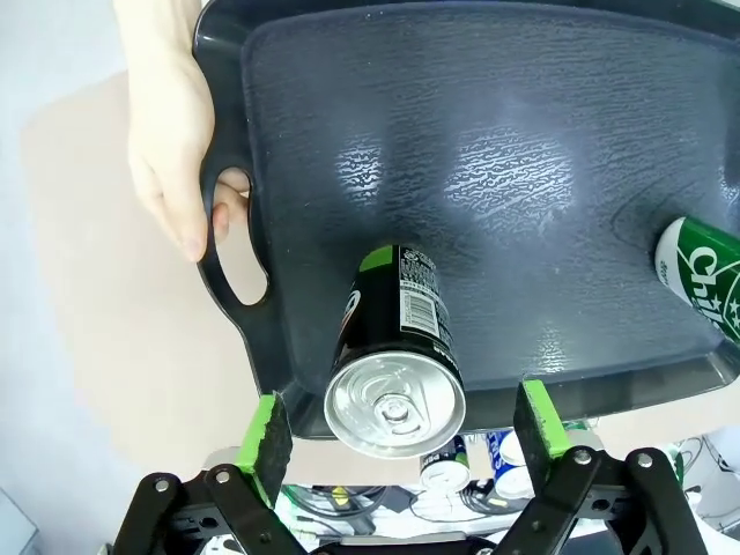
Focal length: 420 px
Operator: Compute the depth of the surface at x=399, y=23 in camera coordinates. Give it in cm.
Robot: about 20.2 cm
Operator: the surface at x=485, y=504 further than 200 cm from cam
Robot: nope
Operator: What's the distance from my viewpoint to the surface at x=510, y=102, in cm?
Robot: about 21.4 cm
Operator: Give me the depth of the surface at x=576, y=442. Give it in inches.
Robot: about 3.8 in
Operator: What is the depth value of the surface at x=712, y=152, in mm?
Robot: about 205 mm
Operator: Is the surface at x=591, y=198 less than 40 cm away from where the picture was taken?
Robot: yep
